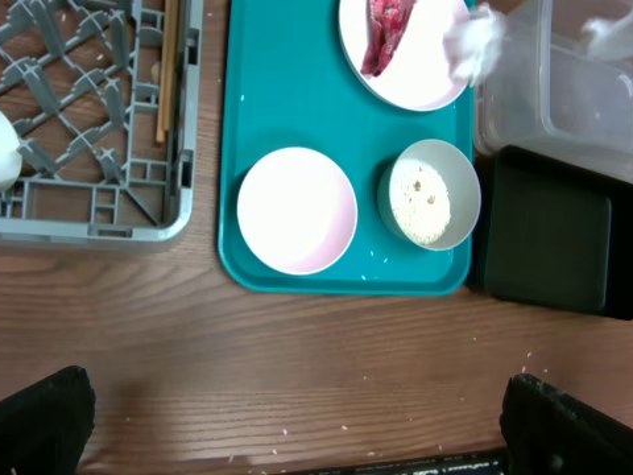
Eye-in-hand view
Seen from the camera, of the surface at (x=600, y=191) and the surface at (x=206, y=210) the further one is the surface at (x=600, y=191).
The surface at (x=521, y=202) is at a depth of 57.5 centimeters.
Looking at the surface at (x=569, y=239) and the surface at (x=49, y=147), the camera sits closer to the surface at (x=49, y=147).
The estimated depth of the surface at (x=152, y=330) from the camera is 39.6 centimeters.
